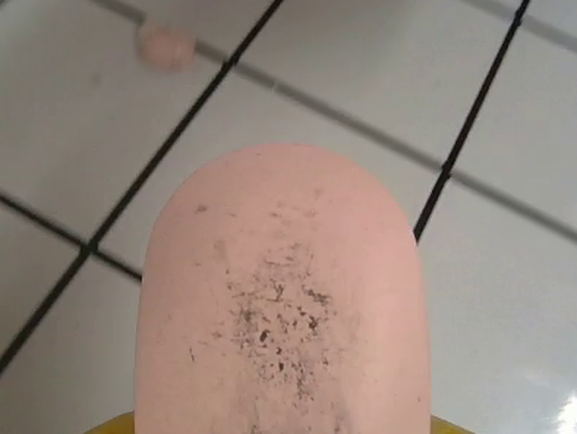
the pale pink oval charging case located at 283,355 observed depth ... 7.2 centimetres
straight-line distance the pale pink oval charging case located at 283,355 to the spot at 287,238 ... 1.7 centimetres
range to the spot at 558,100 ... 26.1 centimetres
the spot at 170,153 z-depth ... 22.2 centimetres
distance camera to the spot at 311,395 ... 7.1 centimetres
depth at the spot at 488,110 ... 25.3 centimetres
